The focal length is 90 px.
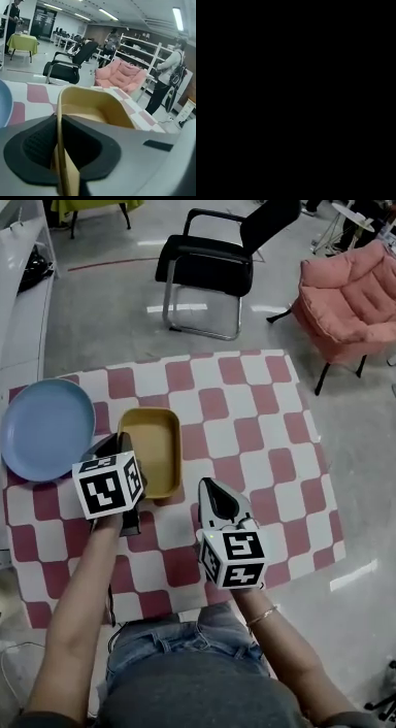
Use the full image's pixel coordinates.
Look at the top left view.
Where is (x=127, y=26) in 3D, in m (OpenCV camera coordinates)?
(1.839, -3.493, 4.251)

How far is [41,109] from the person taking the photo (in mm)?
214

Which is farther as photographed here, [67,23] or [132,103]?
[67,23]

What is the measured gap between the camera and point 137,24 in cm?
423.6

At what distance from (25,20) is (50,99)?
16.506ft

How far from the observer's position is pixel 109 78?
5.791 ft

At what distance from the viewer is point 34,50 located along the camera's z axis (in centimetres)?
161.2

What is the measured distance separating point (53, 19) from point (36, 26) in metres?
1.051

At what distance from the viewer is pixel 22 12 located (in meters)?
2.032

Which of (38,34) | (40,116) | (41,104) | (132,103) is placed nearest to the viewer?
(40,116)

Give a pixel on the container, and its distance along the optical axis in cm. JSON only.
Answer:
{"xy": [100, 105], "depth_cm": 18.3}

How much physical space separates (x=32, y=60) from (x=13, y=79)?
3.847 ft

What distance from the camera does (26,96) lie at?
0.210 metres

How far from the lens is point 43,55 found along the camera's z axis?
256.9cm

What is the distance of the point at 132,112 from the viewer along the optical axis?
1.423ft

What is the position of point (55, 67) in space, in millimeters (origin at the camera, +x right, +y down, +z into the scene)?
(-568, -406, 1138)

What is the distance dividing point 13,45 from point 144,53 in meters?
4.918

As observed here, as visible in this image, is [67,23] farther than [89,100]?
Yes
